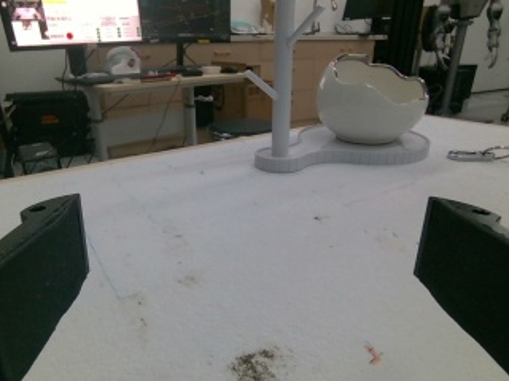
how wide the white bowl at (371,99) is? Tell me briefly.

The physical width of the white bowl at (371,99) comes out to 12.1 cm.

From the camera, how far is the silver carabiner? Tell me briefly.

The z-distance from the camera to the silver carabiner is 42.4 cm.

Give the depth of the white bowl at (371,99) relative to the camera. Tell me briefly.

The range from the camera to the white bowl at (371,99) is 39.5 cm.

